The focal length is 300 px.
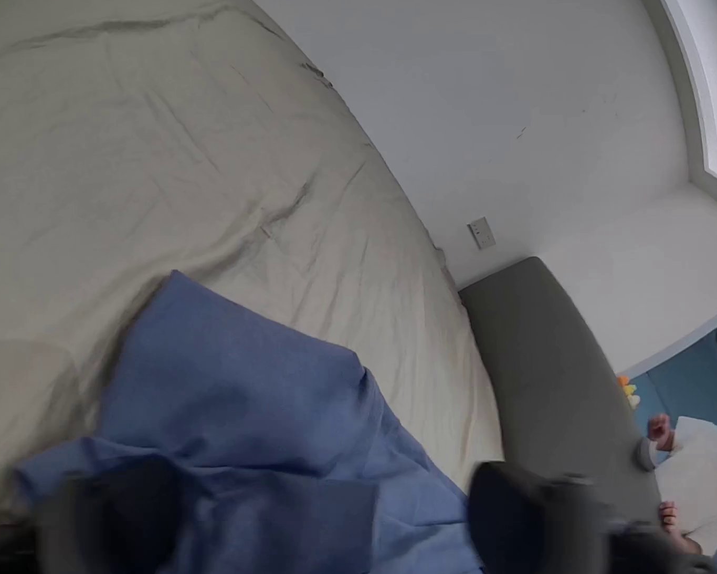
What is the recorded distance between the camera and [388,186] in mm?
986

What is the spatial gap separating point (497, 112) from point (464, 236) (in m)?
0.642

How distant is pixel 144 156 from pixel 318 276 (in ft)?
0.556

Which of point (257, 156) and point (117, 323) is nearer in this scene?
point (117, 323)

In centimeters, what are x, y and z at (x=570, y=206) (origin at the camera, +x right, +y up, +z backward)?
(113.4, 45.7, -132.1)

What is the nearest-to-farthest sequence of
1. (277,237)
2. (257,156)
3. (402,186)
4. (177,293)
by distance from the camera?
(177,293), (277,237), (257,156), (402,186)

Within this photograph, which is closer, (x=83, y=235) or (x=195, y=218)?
(x=83, y=235)

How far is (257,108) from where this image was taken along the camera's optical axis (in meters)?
0.323

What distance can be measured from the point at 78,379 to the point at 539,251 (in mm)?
1829

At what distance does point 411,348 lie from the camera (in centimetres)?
40.9

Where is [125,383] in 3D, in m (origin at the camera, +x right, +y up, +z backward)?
(-0.083, -0.033, -0.081)

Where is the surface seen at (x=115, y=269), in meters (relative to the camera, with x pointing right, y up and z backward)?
(-0.106, 0.011, -0.102)

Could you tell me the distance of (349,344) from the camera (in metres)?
0.256

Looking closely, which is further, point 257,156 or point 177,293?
point 257,156

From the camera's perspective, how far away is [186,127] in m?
0.186

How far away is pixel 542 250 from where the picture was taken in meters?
1.491

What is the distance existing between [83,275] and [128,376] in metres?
0.049

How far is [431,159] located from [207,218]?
130.4cm

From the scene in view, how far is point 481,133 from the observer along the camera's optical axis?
1181 mm

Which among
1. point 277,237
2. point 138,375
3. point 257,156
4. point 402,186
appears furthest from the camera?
point 402,186

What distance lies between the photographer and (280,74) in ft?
1.678

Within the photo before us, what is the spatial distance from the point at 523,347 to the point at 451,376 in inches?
30.03

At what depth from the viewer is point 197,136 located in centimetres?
19.5
